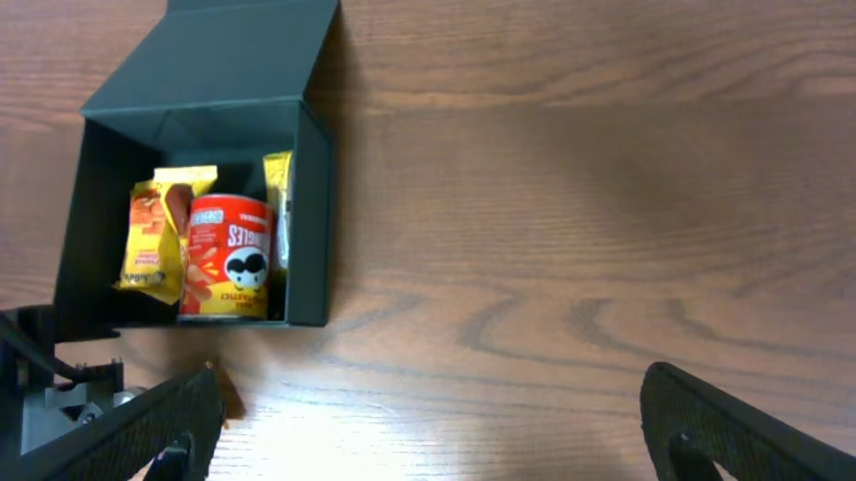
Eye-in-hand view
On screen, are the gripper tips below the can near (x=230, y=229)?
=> Yes.
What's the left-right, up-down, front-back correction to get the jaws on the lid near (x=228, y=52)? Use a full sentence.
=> The fingertips will meet the lid near (x=228, y=52) after a gripper-frame move of 177 mm to the left, 62 mm up and 344 mm forward.
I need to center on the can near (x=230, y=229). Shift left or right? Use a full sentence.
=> Horizontally, the can near (x=230, y=229) is offset from the gripper to the left.
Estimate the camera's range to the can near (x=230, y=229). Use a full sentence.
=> The can near (x=230, y=229) lies at roughly 350 mm from the camera.
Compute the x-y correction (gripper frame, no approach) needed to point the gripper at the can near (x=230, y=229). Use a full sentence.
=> To line the gripper up with the can near (x=230, y=229) in its own frame, it should move 158 mm to the left and 67 mm down.
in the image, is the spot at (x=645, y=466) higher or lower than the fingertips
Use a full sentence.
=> The spot at (x=645, y=466) is lower in the image.
